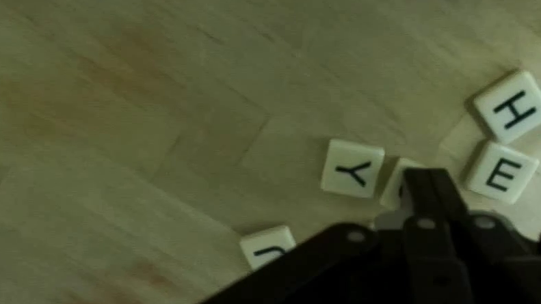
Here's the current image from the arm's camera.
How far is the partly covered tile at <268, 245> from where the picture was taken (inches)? Roughly 7.2 inches from the viewpoint.
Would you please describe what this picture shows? Several pale square tiles with dark letters lie scattered on a wood-look surface, with a dark gripper partly covering the lower right.
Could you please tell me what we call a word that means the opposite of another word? An antonym
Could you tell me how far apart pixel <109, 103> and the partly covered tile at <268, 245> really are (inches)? It's about 2.9 inches.
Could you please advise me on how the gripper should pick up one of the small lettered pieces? Grip it gently by two opposite side edges, keeping clear of the neighbouring pieces.
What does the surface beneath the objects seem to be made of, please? Wood, or something wood-look
